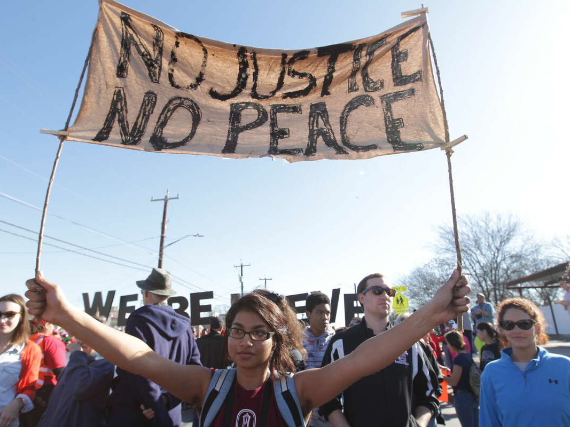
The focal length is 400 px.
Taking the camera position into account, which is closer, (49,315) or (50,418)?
(49,315)

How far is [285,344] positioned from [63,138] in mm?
2137

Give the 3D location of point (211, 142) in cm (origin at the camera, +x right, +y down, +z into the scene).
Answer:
(-66, -64, 355)

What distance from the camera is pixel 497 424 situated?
9.75ft

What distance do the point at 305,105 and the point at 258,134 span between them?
1.71 feet

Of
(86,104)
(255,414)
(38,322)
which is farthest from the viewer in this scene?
(38,322)

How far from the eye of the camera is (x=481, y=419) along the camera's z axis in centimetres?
305

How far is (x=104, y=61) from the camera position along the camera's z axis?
3.31 m

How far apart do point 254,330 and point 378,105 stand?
2.26m

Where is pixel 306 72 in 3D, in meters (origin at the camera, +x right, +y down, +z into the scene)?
(0.21, -1.34, 3.76)

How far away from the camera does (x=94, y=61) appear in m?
3.28

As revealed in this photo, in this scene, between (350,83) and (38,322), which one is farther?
(38,322)

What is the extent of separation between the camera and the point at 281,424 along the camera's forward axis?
1.93m

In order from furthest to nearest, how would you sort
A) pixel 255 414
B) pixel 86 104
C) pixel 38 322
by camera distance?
pixel 38 322 > pixel 86 104 > pixel 255 414

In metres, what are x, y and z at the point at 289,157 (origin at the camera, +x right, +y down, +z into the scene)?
(0.04, -0.50, 3.52)

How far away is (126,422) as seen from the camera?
3.17 m

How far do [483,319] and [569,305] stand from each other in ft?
5.79

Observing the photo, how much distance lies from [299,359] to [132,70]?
2979 millimetres

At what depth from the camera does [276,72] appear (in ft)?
12.3

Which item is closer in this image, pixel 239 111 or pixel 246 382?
pixel 246 382

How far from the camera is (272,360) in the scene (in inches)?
89.6

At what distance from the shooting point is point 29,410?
3891mm

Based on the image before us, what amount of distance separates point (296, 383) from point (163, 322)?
1813 mm
